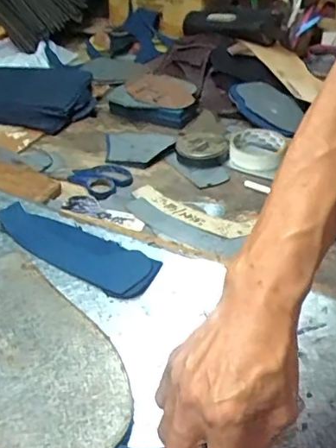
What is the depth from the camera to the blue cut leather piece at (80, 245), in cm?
58.0
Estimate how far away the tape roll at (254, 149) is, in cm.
74.5
